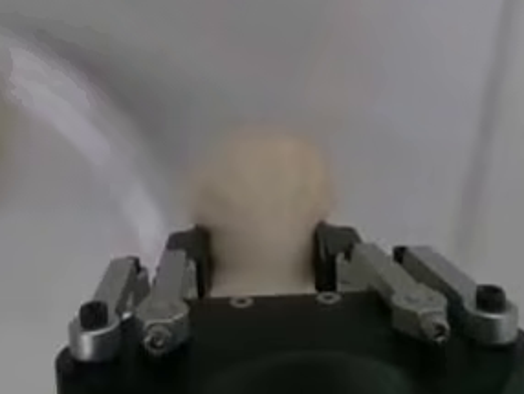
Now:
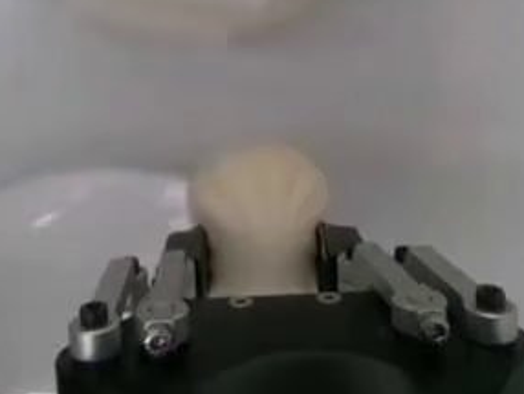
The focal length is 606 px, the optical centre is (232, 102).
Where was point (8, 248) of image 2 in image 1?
out of view
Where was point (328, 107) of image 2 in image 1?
[217, 4]
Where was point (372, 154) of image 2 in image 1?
[252, 64]
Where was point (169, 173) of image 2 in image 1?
[24, 36]
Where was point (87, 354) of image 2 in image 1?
on the gripper
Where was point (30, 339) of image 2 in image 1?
out of view
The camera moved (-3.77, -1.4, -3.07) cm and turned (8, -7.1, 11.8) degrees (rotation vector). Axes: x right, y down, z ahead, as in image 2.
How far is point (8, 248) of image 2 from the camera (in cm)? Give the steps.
Match in image 1: out of view, so can't triangulate
Depth ≈ 36.9 cm
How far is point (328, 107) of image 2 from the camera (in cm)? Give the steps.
Match in image 1: (217, 4)
Lens distortion: small
Without the rotation = (217, 4) rotated by (-8, 7.1, -11.8) degrees = (281, 86)
Shift in x = 281 - 328 = -47 px
Pixels from centre = 281 - 232 = 49 px
Depth = (focal length * move right - pixels from centre * move ahead) / shift = (606 * (-3.77) - 49 * (-3.07)) / (-47) = (-2284.62 - (-150.43)) / (-47) = -2134.19 / (-47) = 45.4 cm
